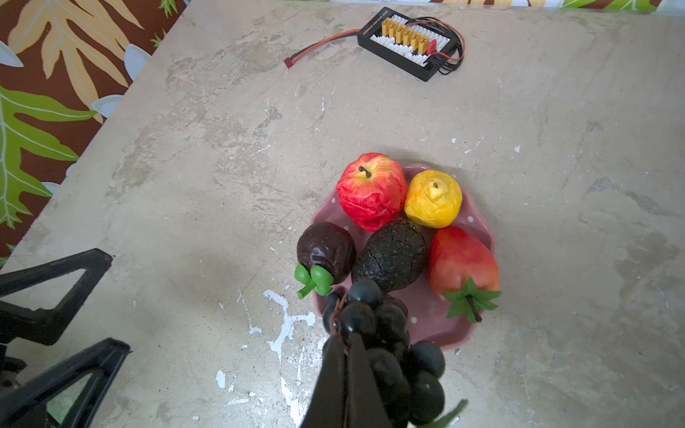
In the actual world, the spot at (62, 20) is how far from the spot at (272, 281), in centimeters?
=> Around 57.4 cm.
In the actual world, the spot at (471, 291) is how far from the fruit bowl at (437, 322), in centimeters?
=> Around 5.7 cm.
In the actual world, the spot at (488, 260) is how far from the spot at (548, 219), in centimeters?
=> Around 11.4 cm.
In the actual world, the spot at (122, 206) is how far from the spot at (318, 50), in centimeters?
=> Around 40.1 cm.
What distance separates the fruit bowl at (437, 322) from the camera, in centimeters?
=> Maybe 23.6 cm.
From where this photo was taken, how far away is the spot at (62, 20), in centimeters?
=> About 41.8 cm from the camera.
